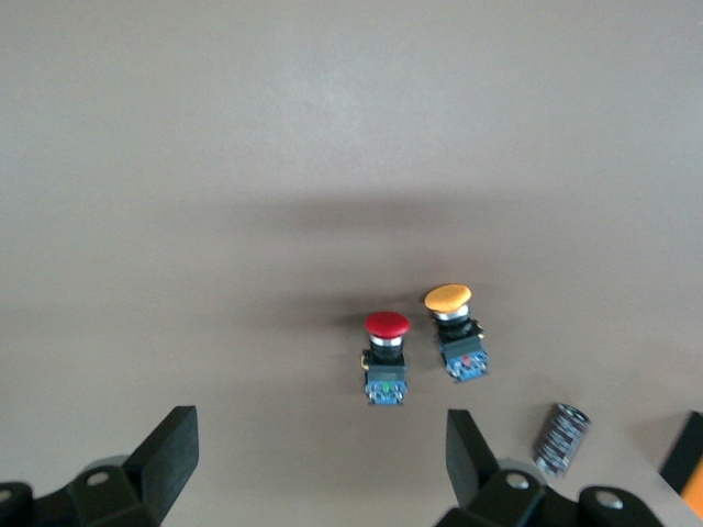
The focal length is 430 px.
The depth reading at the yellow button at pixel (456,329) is 35.8 cm.
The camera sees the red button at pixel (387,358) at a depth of 36.8 cm.
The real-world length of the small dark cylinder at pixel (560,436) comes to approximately 6.6 cm.
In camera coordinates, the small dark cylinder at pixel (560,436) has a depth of 38.7 cm.
